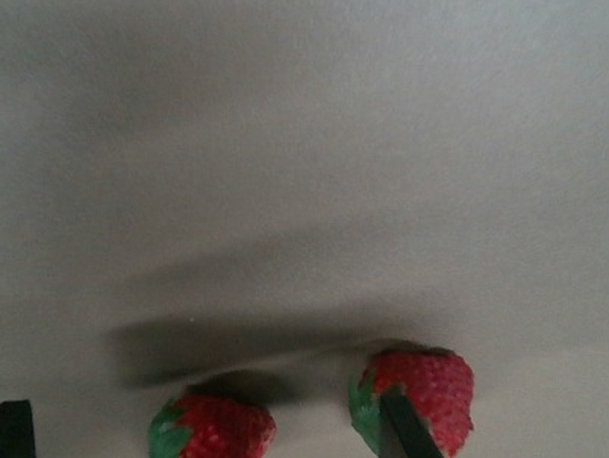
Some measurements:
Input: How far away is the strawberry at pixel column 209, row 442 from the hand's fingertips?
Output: ~0.5 inches
